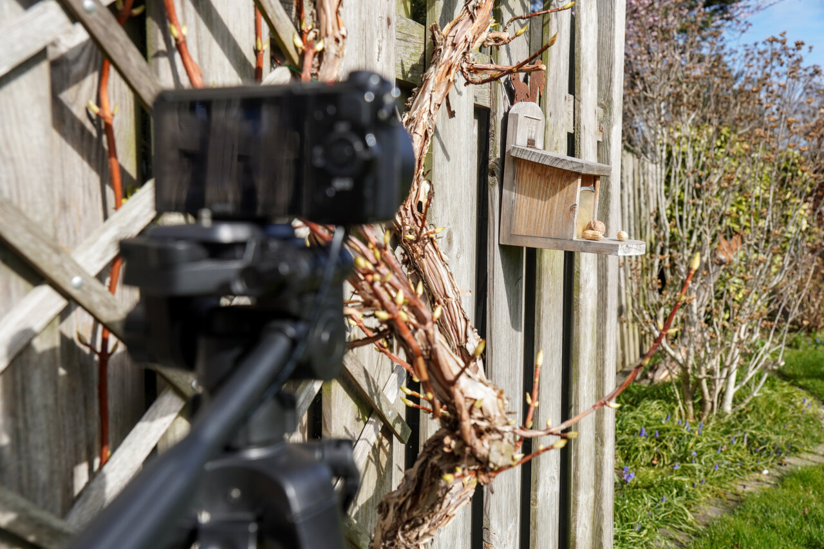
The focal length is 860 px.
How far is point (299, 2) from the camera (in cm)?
57.2
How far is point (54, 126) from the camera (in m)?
0.482
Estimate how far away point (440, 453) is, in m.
0.555
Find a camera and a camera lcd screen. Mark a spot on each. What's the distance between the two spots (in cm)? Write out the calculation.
Camera: pixel (285, 151), depth ≈ 38.6 cm
Camera lcd screen: pixel (229, 153), depth ≈ 39.0 cm
Difference in the image plane ≈ 2.6 cm
Depth difference = 39.0 − 38.6 = 0.4 cm
Straight-line distance = √(difference in the image plane² + depth difference²) = √(2.6² + 0.4²) = 2.6 cm
